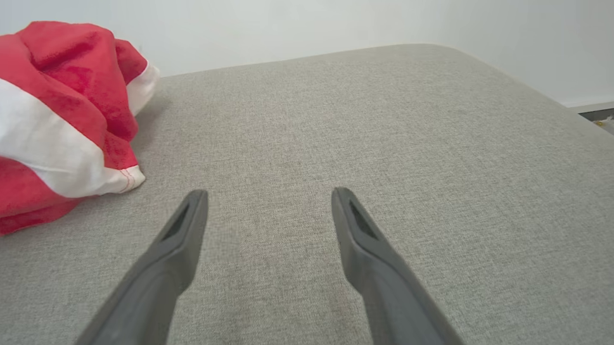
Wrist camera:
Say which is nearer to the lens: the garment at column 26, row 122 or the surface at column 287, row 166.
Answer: The garment at column 26, row 122.
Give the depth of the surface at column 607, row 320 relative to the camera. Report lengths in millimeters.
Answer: About 143 mm.
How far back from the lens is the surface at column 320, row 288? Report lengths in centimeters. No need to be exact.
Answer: About 16 cm.
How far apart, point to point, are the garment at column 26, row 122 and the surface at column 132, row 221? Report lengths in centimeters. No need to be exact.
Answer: About 8 cm.
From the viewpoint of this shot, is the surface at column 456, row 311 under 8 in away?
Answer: Yes.
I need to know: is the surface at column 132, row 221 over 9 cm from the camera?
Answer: Yes.
